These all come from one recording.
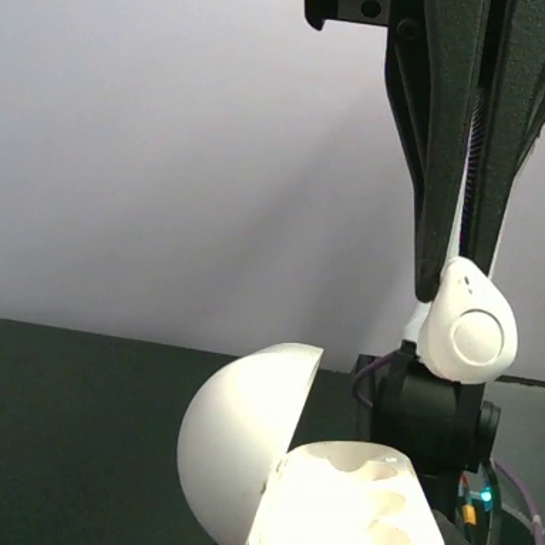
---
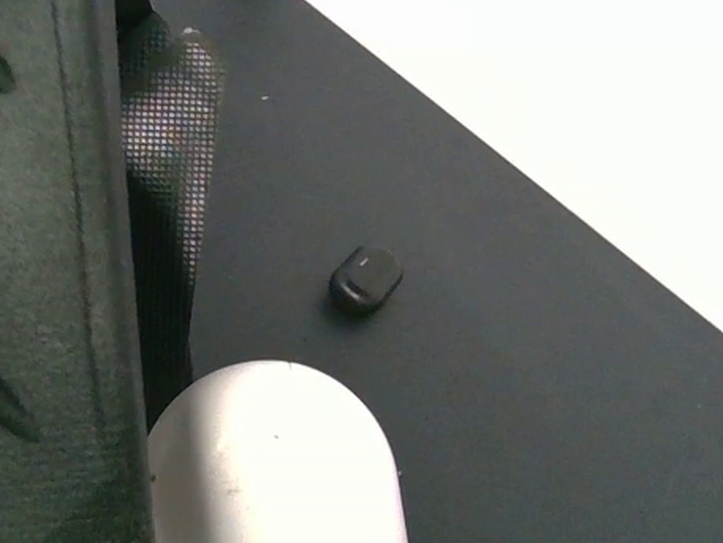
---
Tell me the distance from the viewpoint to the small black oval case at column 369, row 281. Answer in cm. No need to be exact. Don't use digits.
Forty-six centimetres.
